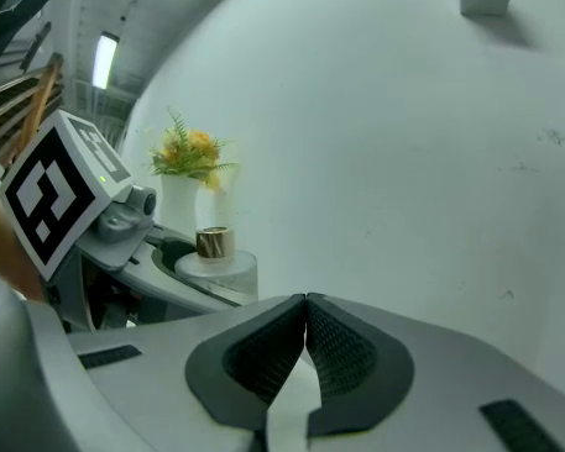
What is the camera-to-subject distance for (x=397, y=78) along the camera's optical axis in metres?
0.167

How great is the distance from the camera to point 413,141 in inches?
6.81

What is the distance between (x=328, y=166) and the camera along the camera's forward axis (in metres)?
0.251

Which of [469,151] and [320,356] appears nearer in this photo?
[320,356]

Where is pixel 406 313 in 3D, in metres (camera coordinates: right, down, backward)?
(0.153, 0.118, -0.204)

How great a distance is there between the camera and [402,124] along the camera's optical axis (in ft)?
0.580

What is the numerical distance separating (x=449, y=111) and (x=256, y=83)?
0.373 m

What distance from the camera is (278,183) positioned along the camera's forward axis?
313 mm

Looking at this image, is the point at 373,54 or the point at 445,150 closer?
the point at 445,150

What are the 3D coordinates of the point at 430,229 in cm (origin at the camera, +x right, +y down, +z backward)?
(16.8, 0.9, -17.5)

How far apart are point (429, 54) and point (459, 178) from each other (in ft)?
0.557

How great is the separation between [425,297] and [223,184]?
409 mm

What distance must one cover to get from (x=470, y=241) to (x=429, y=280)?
66mm

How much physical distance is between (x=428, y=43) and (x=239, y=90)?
0.401 m

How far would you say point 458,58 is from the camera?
11.0 cm

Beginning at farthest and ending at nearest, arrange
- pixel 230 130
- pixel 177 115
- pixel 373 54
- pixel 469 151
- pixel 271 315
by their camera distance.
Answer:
1. pixel 177 115
2. pixel 230 130
3. pixel 373 54
4. pixel 469 151
5. pixel 271 315

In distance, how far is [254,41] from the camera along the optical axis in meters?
0.342

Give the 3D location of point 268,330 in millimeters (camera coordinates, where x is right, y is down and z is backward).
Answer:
(-7, 49, -85)

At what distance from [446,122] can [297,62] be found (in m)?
0.280

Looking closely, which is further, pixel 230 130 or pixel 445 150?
pixel 230 130

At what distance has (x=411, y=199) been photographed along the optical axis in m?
0.186

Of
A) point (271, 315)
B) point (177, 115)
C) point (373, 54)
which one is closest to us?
point (271, 315)

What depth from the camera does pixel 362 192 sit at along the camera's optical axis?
224 millimetres
